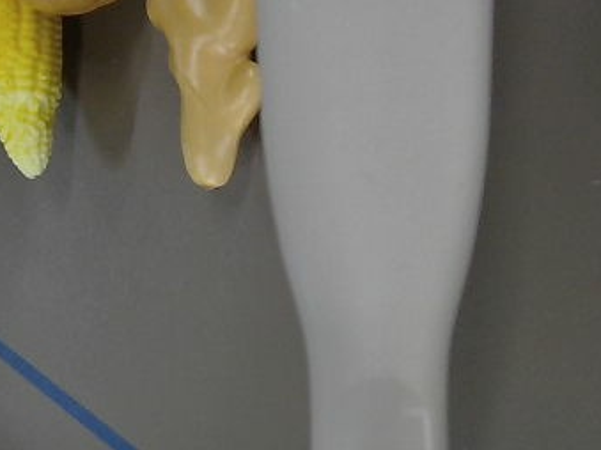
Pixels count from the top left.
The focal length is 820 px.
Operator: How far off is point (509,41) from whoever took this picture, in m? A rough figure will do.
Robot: 0.24m.
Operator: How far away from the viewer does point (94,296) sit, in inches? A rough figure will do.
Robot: 15in.
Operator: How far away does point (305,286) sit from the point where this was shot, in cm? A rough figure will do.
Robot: 12cm.
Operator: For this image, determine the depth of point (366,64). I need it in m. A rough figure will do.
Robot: 0.12m.
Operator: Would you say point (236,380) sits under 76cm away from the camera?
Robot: Yes.
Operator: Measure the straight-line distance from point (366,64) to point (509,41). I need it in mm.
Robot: 143mm.
